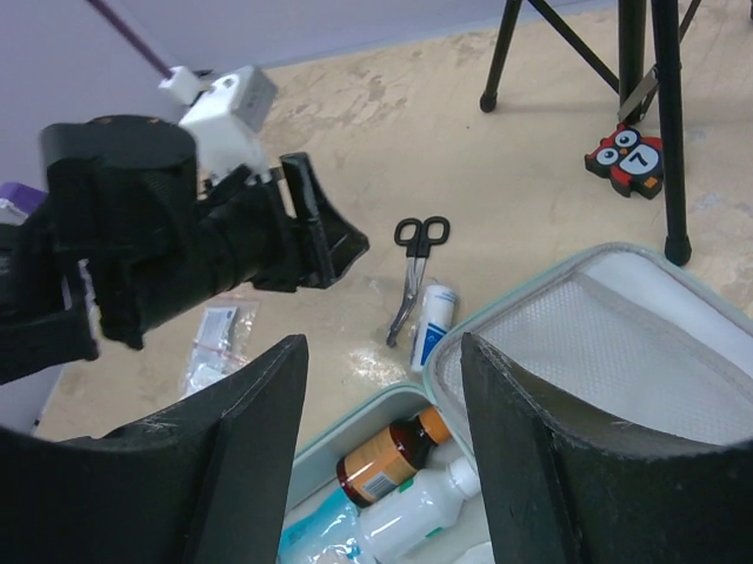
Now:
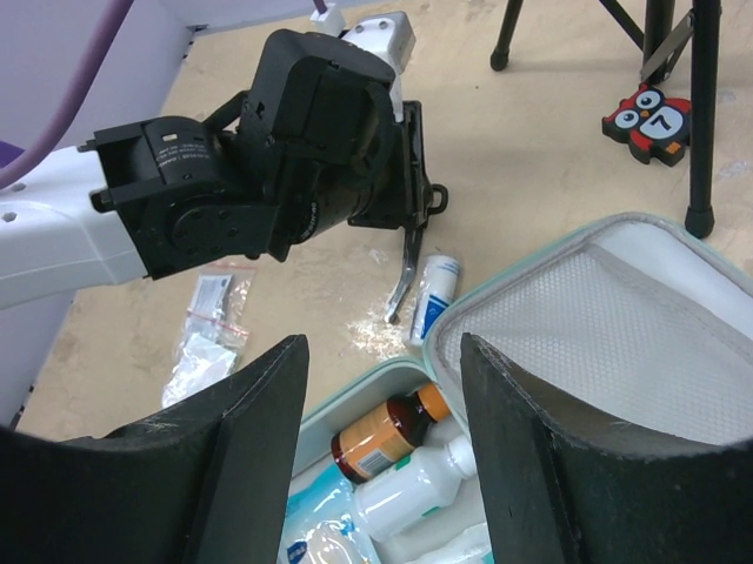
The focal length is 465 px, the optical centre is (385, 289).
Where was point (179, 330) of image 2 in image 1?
[185, 361]
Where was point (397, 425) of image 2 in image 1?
[399, 449]
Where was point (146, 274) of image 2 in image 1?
moved
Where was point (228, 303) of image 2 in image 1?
[234, 334]
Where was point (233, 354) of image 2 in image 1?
hidden
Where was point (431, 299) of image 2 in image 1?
[429, 326]
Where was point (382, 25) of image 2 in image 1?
moved
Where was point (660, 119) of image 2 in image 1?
[638, 156]
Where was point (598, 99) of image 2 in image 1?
[580, 138]
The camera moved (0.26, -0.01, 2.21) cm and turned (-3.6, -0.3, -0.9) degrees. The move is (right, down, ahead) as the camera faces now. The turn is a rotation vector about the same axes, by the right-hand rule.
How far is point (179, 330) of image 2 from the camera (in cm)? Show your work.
In image 1: (185, 361)
Lens distortion: small
Without the rotation = (185, 361) rotated by (3.6, 0.3, 0.9) degrees = (188, 328)
Shift in x = 188 − 179 = 9 px, too small to triangulate
Depth ≈ 56.0 cm
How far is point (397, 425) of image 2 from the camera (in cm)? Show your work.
In image 1: (399, 449)
Lens distortion: small
Without the rotation = (399, 449) rotated by (3.6, 0.3, 0.9) degrees = (399, 417)
Shift in y = 417 − 425 = -8 px, too small to triangulate
Depth ≈ 35.0 cm
